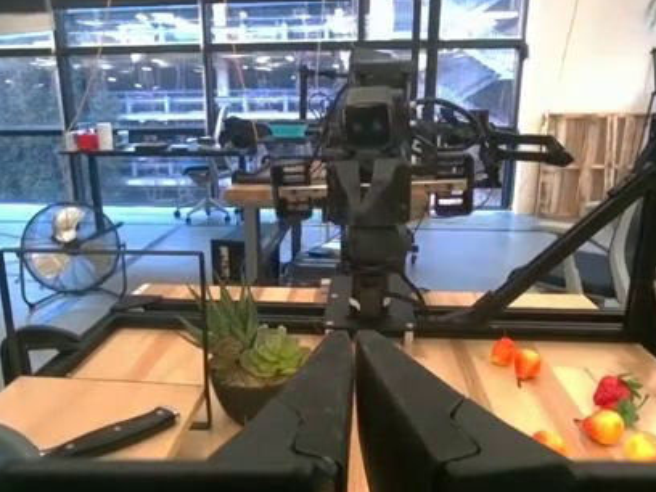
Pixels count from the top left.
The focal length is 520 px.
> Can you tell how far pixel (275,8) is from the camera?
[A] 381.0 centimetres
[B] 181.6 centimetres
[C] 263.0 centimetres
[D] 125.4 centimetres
A
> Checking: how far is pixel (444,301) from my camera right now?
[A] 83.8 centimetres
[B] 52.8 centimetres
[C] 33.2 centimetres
A
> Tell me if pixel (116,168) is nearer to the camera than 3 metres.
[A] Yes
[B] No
B
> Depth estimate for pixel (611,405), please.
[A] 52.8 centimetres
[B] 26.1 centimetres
A
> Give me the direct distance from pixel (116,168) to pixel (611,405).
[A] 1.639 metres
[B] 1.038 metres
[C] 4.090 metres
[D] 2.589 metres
C
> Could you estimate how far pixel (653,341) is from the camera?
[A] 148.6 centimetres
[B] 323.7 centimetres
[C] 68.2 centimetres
C
